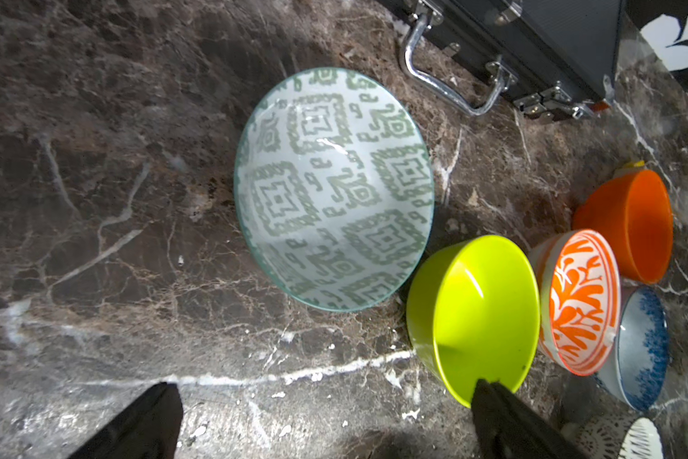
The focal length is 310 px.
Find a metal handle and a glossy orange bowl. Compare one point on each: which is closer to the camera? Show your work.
Metal handle: pixel (426, 16), depth ≈ 23.0 cm
Glossy orange bowl: pixel (614, 211), depth ≈ 30.5 cm
Compare the depths: 23.0 < 30.5
Closer: metal handle
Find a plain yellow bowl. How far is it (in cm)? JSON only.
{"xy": [475, 298], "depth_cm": 26.2}
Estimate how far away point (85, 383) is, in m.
0.153
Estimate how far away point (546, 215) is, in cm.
33.5
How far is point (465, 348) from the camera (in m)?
0.253
